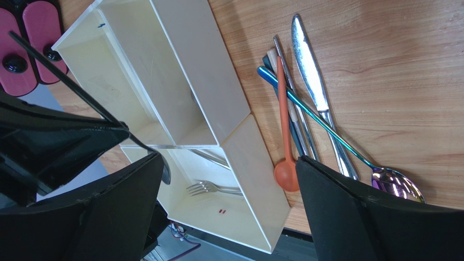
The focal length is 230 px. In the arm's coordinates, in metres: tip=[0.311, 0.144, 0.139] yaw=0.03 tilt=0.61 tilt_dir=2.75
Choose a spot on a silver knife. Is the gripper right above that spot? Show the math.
Silver knife: at (313, 76)
Going straight down, the gripper lands at: (297, 82)
Error right in the picture ≈ 0.014 m
Error up in the picture ≈ 0.012 m
Picture right, in the arm's axes = (cos(yaw), sin(yaw)) = (cos(0.03), sin(0.03)) = (1.000, 0.030)
Picture up, in the arm's axes = (-sin(yaw), cos(yaw)) = (-0.030, 1.000)
Move = error right × picture right + error up × picture up = 0.014 × (1.000, 0.030) + 0.012 × (-0.030, 1.000) = (0.014, 0.012) m
Target = tip + move = (0.311, 0.144) + (0.014, 0.012) = (0.325, 0.156) m
Distance to move = √(0.014² + 0.012²) = 0.018 m
Lined up (within 0.02 m)? 0.018 < 0.02, so yes
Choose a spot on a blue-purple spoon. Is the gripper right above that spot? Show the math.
Blue-purple spoon: at (392, 182)
Going straight down, the gripper lands at: (297, 82)
Error right in the picture ≈ 0.109 m
Error up in the picture ≈ -0.071 m
Picture right, in the arm's axes = (cos(yaw), sin(yaw)) = (cos(0.03), sin(0.03)) = (1.000, 0.030)
Picture up, in the arm's axes = (-sin(yaw), cos(yaw)) = (-0.030, 1.000)
Move = error right × picture right + error up × picture up = 0.109 × (1.000, 0.030) + (-0.071) × (-0.030, 1.000) = (0.111, -0.068) m
Target = tip + move = (0.311, 0.144) + (0.111, -0.068) = (0.422, 0.076) m
Distance to move = √(0.111² + (-0.068)²) = 0.130 m
Lined up (within 0.02 m)? 0.130 ≥ 0.02, so no
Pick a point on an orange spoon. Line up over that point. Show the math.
Orange spoon: at (284, 168)
Going straight down, the gripper lands at: (297, 82)
Error right in the picture ≈ 0.004 m
Error up in the picture ≈ -0.115 m
Picture right, in the arm's axes = (cos(yaw), sin(yaw)) = (cos(0.03), sin(0.03)) = (1.000, 0.030)
Picture up, in the arm's axes = (-sin(yaw), cos(yaw)) = (-0.030, 1.000)
Move = error right × picture right + error up × picture up = 0.004 × (1.000, 0.030) + (-0.115) × (-0.030, 1.000) = (0.007, -0.115) m
Target = tip + move = (0.311, 0.144) + (0.007, -0.115) = (0.318, 0.029) m
Distance to move = √(0.007² + (-0.115)²) = 0.115 m
Lined up before the move (within 0.02 m)? 0.115 ≥ 0.02, so no
